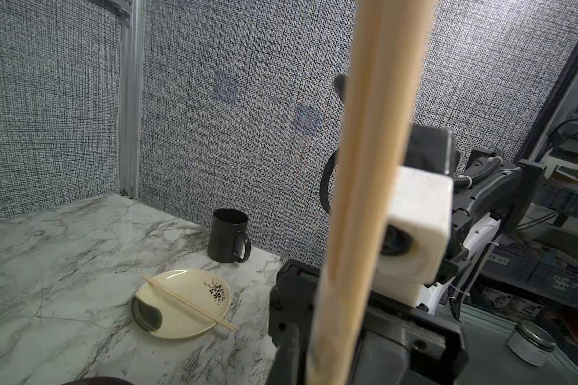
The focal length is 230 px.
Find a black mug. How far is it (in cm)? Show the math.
Location: (229, 224)
Edges: (209, 235), (247, 235)
Apparent size = 247 - 209 = 38 px
Physical size ≈ 8.0 cm
Distance = focal length × physical size / apparent size = 230 × 8.0 / 38 = 48.4 cm
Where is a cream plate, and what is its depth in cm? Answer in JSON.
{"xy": [199, 286], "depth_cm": 43.1}
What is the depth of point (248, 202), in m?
0.679
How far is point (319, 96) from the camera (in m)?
0.577
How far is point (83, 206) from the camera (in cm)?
55.3
